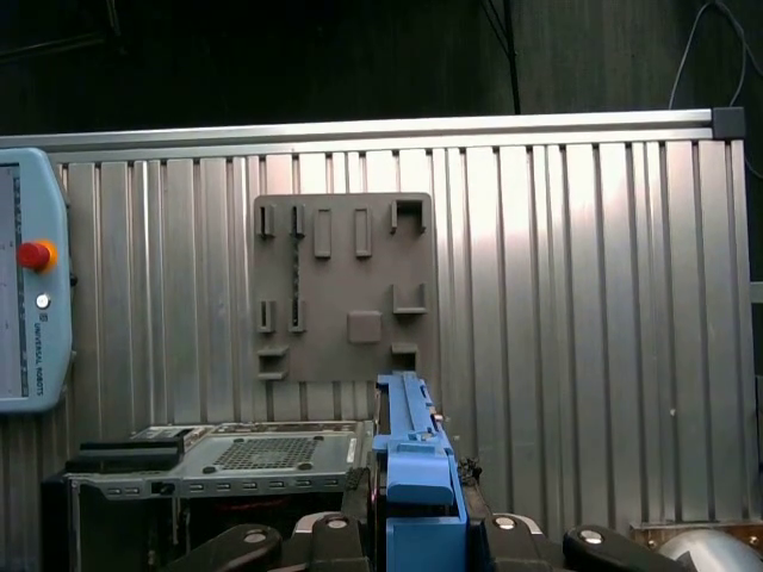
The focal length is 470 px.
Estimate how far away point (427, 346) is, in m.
0.548
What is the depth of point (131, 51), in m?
1.399
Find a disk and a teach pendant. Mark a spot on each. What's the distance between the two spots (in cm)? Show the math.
Disk: pixel (411, 458), depth: about 13.1 cm
Teach pendant: pixel (31, 286), depth: about 51.3 cm
Offset in the image plane: about 39.7 cm
Depth offset = 51.3 - 13.1 = 38.2 cm
Distance = sqrt(offset in the image plane^2 + depth offset^2) = sqrt(39.7^2 + 38.2^2) = 55.1 cm
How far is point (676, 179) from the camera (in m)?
0.556
